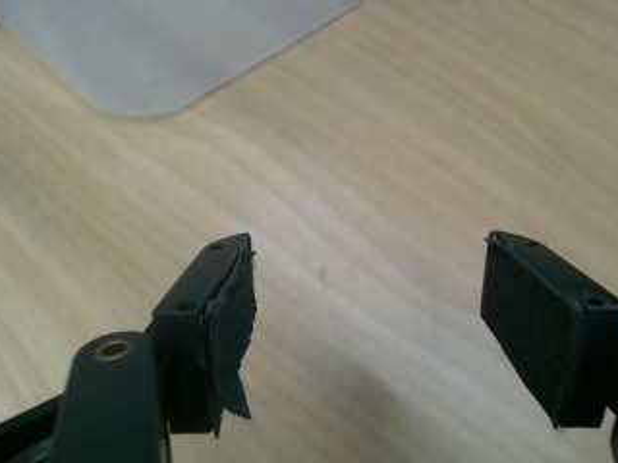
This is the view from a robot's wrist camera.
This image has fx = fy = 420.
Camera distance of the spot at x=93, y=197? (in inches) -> about 6.4 inches
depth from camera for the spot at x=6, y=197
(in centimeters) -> about 16.1 centimeters
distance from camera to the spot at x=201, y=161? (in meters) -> about 0.176 meters
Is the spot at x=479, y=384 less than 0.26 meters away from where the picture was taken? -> yes
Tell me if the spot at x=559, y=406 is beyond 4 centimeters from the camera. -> yes
